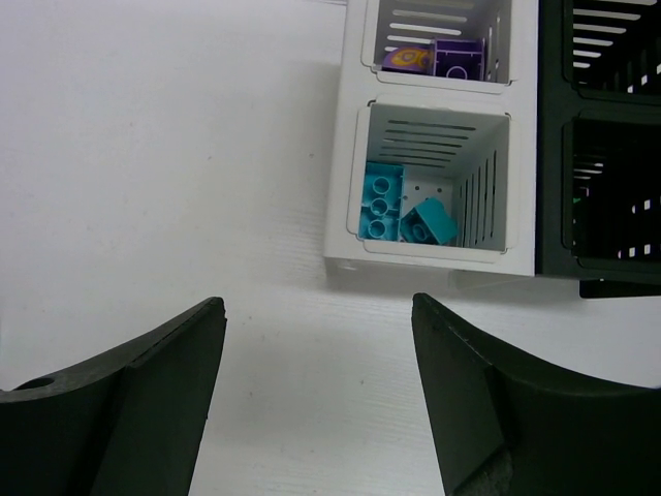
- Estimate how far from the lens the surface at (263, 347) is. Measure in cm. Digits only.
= 32.3
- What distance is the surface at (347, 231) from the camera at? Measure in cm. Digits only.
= 20.6
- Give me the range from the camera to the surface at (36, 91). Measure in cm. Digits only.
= 35.2
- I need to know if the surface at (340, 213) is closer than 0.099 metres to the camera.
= no
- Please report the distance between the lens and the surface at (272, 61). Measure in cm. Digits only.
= 35.9
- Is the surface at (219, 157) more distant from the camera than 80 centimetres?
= no
